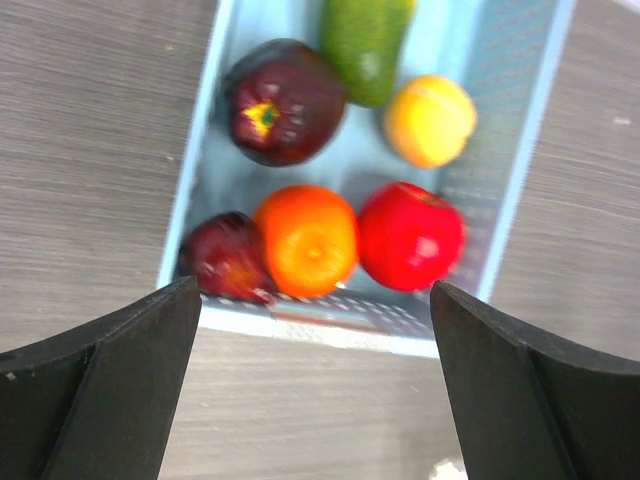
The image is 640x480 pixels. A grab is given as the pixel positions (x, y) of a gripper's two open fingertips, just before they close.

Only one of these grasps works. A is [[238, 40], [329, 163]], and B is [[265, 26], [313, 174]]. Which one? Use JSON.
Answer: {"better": "B", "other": "blocked"}

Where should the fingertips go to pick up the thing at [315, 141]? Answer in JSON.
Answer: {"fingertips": [[282, 27], [290, 179]]}

